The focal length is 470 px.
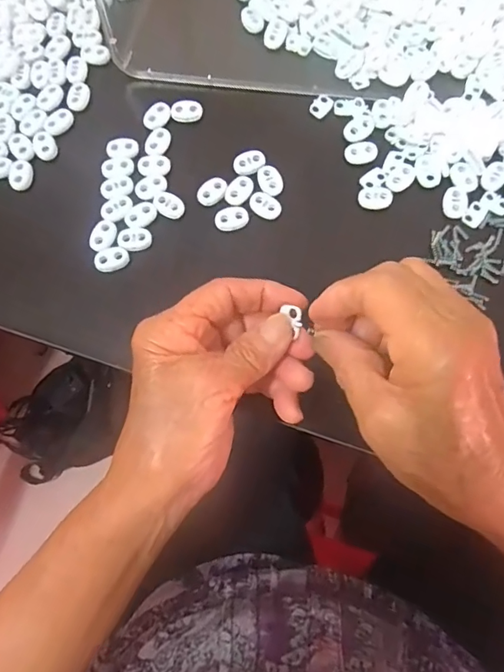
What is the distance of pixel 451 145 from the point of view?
0.324 meters

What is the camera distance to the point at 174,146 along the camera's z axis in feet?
1.108

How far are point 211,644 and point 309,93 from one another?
1.268ft

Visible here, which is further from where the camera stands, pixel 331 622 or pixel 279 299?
pixel 331 622

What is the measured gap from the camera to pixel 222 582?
1.234ft

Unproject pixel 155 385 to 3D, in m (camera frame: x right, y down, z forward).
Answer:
(-0.044, 0.023, 0.215)

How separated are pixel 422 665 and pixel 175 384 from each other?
250 mm

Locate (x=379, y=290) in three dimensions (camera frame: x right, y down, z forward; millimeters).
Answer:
(52, -19, 193)

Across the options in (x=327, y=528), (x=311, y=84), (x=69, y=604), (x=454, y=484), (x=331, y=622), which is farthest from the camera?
(x=327, y=528)

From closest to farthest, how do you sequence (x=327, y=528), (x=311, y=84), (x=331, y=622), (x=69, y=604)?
(x=69, y=604), (x=331, y=622), (x=311, y=84), (x=327, y=528)

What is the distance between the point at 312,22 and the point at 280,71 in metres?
0.042

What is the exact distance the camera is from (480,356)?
0.591 ft

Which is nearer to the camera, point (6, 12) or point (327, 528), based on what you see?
point (6, 12)

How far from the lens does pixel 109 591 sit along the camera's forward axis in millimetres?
235

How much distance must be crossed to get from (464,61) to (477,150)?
7.2 cm

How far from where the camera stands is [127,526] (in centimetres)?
22.0

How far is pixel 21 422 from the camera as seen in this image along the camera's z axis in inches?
39.98

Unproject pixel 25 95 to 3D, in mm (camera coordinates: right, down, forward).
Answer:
(-167, -178, 347)

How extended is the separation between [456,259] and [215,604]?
0.979 feet

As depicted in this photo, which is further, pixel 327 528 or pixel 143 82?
pixel 327 528

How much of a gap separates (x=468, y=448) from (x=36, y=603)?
0.216m

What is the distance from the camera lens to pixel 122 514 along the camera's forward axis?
21.4 centimetres

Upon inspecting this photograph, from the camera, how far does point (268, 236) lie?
32.2 cm
